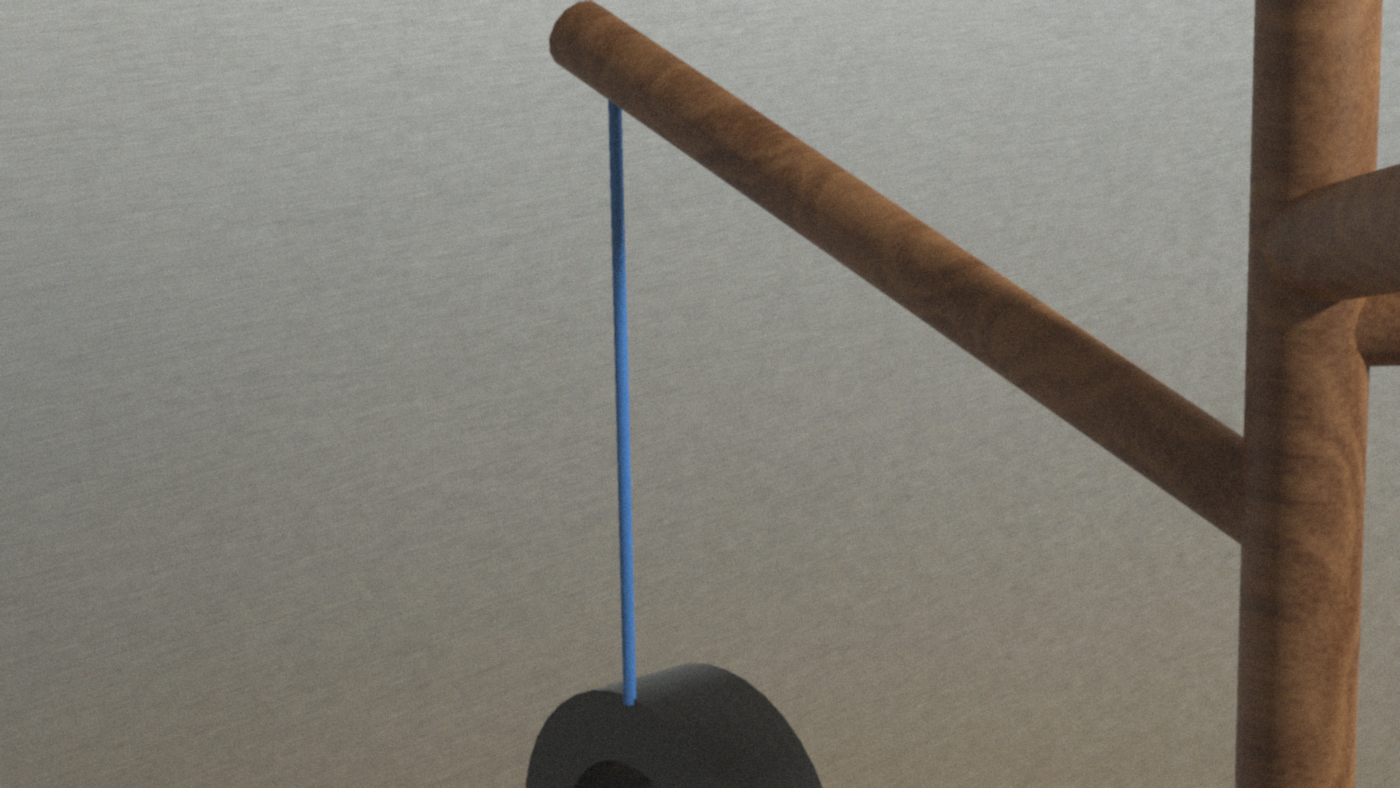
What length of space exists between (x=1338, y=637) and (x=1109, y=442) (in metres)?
0.036

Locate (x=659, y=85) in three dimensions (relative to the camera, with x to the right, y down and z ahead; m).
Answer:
(-0.006, -0.043, 0.388)

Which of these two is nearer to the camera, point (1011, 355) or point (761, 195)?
point (1011, 355)

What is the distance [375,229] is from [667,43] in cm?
13.0

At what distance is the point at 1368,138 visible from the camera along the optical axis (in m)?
0.306

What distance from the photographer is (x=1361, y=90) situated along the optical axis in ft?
0.996

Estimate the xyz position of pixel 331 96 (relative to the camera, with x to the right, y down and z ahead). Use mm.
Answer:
(-97, -79, 743)

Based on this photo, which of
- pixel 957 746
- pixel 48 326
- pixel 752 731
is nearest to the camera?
pixel 752 731

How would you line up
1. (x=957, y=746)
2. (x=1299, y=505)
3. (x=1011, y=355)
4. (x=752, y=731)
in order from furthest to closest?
1. (x=957, y=746)
2. (x=752, y=731)
3. (x=1011, y=355)
4. (x=1299, y=505)

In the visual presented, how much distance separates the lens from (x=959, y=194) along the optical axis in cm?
97.5

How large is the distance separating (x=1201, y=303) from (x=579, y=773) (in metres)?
0.722

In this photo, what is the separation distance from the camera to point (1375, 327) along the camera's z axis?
0.309 m

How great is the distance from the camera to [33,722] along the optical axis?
693 millimetres

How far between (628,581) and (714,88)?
0.078m

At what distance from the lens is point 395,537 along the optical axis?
0.782 metres

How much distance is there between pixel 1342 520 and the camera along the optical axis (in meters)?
0.314

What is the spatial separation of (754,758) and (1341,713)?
118mm

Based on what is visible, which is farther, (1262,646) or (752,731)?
(752,731)

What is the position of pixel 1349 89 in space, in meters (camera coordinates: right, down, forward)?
(0.070, -0.033, 0.303)

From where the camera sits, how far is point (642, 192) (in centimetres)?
84.5

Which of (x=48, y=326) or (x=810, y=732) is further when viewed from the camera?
(x=810, y=732)

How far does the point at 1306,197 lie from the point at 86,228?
44.2cm

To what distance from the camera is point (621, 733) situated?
1.395 feet
